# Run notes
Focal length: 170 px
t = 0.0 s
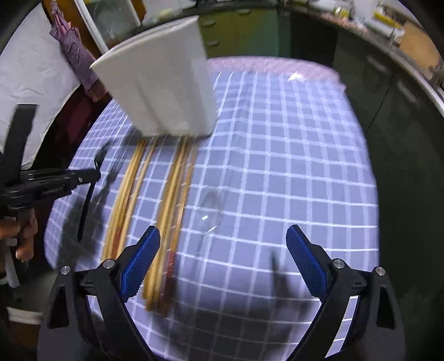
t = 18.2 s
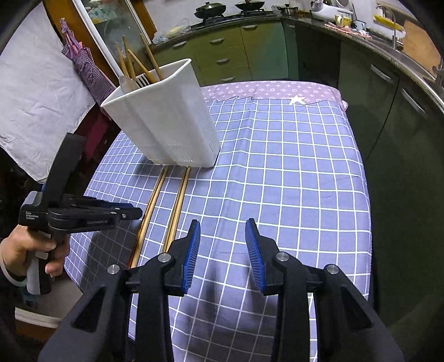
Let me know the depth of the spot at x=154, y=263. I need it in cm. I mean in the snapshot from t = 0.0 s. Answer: Roughly 17.0 centimetres.
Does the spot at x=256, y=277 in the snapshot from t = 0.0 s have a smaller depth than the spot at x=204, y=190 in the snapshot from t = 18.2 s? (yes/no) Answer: Yes.
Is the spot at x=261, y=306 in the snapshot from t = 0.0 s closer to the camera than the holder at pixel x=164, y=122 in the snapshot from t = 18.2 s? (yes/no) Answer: Yes.
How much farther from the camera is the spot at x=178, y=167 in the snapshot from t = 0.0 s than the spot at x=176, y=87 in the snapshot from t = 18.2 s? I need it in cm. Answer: 7.0 centimetres.
